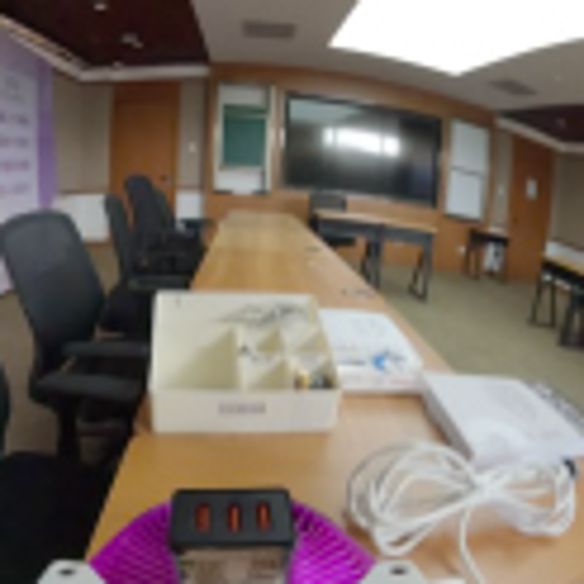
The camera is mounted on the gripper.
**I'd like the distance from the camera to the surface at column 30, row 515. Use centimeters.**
58.4

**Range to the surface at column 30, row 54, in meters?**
2.945

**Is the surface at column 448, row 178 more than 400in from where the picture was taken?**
Nope

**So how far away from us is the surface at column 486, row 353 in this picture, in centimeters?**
295.6

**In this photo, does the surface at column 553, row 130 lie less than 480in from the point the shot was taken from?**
Yep

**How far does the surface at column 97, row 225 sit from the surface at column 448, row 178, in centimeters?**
505.8

